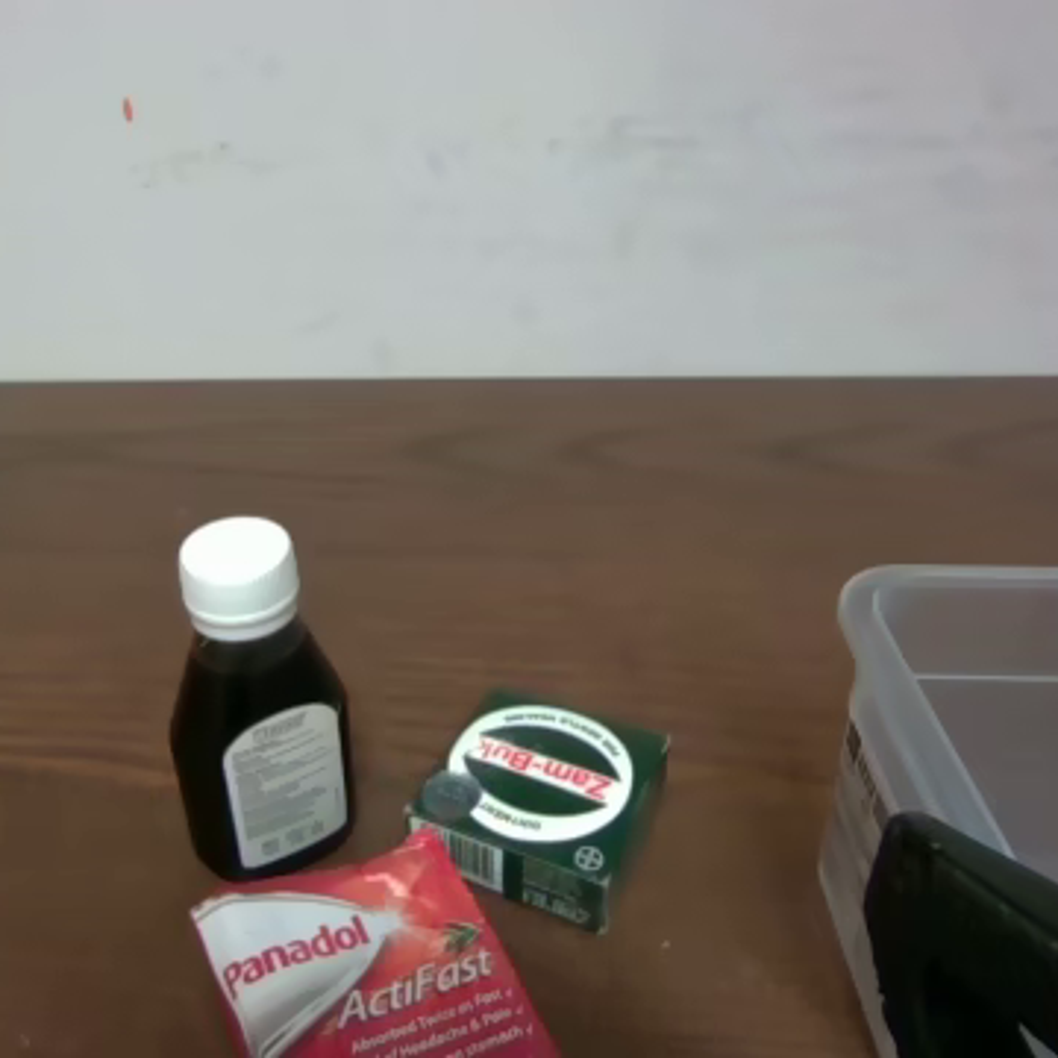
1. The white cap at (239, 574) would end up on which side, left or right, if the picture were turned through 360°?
Left.
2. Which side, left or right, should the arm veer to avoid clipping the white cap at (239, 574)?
Right.
